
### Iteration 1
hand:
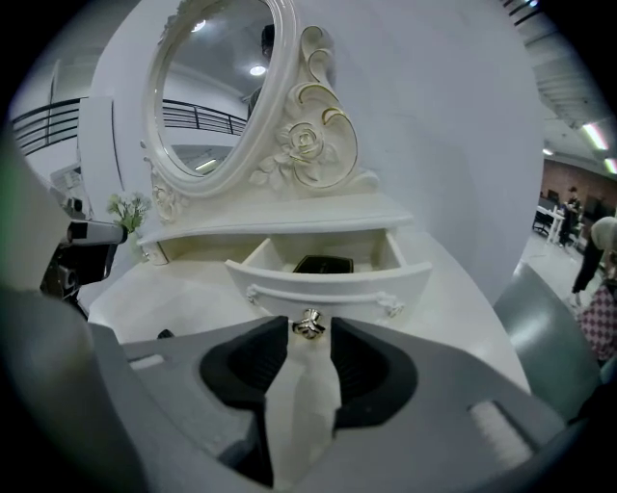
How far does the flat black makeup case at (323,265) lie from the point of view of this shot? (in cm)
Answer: ~17.3 centimeters
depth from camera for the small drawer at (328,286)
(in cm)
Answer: ~10.1 centimeters

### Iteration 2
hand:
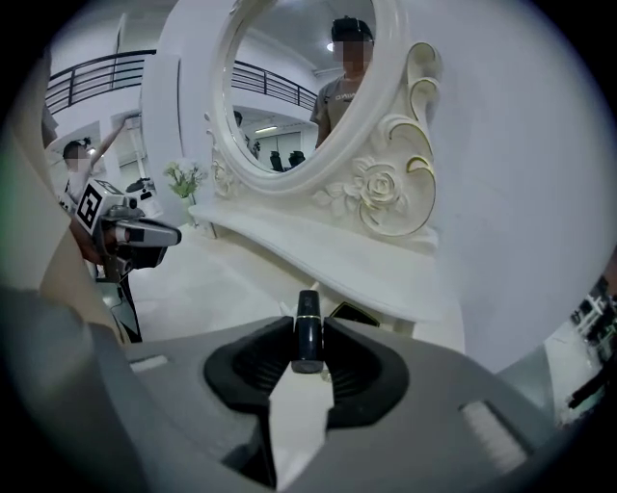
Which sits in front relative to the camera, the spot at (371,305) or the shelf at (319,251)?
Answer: The spot at (371,305)
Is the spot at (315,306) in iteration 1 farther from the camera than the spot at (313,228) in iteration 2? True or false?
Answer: False

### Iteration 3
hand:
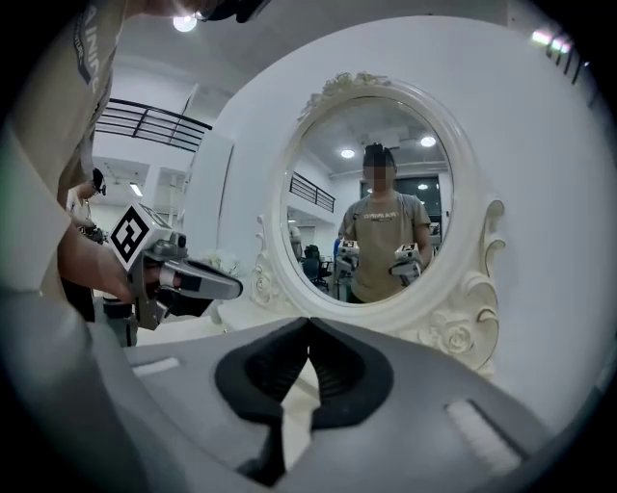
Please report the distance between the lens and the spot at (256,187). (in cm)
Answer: ~64.9 centimeters
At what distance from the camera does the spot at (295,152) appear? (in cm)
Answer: ~45.6 centimeters
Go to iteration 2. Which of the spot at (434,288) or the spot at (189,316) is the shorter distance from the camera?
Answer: The spot at (434,288)
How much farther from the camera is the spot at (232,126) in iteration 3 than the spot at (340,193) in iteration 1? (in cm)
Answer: 91.0 centimeters
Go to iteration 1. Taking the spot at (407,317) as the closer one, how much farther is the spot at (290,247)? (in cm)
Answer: ~6.0 centimeters
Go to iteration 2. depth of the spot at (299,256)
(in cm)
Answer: ~22.0 centimeters
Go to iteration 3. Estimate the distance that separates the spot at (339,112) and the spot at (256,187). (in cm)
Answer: ~47.7 centimeters
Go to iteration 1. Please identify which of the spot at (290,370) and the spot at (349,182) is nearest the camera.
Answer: The spot at (290,370)
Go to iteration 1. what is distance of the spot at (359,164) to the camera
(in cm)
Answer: ~25.3 centimeters
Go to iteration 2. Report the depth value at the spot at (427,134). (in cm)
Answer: ~13.6 centimeters
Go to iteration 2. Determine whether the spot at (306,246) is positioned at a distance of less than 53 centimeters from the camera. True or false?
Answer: True
